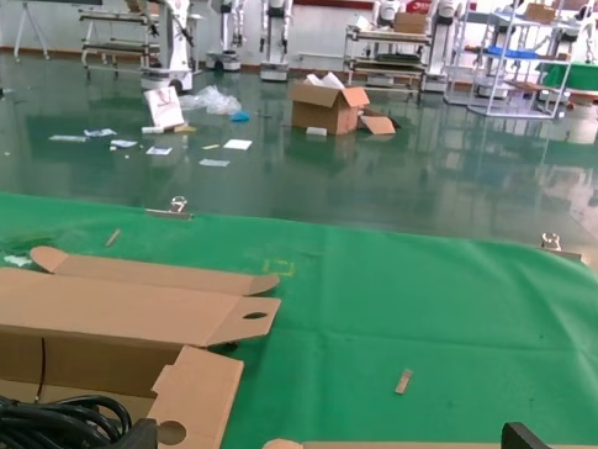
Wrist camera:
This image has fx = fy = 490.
Which has the lower depth value, the spot at (x=274, y=125) or the spot at (x=375, y=3)?
Answer:
the spot at (x=274, y=125)
Now determine: the spot at (x=114, y=354) or the spot at (x=381, y=8), which is farther from the camera?
Answer:
the spot at (x=381, y=8)
depth from camera for the spot at (x=565, y=144)
Report lengths in centimetres.
Answer:
421 centimetres
What's the distance from my viewpoint to the spot at (x=131, y=1) (centimetres)?
Answer:
548 centimetres
